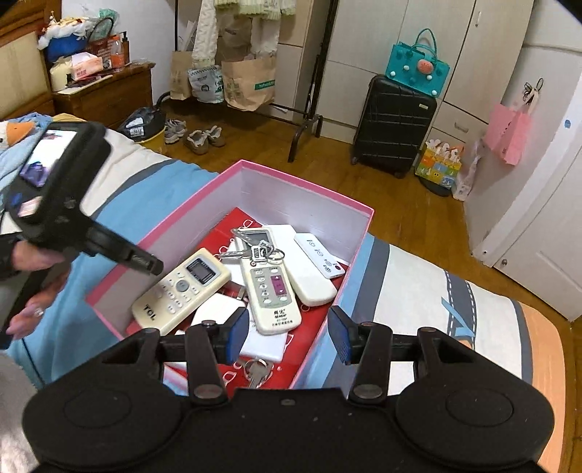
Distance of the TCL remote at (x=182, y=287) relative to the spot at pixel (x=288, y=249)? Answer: About 15.7 cm
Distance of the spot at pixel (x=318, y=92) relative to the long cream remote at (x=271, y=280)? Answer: About 145.4 cm
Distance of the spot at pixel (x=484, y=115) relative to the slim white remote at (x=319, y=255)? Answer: About 157.3 cm
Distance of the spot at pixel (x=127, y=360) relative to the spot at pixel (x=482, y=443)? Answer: About 10.1 cm
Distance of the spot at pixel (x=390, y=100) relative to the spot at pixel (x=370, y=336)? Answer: About 139.4 cm
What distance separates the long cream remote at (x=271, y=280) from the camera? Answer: About 32.8 cm
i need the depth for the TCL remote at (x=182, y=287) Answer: About 29.1 cm
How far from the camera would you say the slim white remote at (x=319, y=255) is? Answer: About 38.4 cm
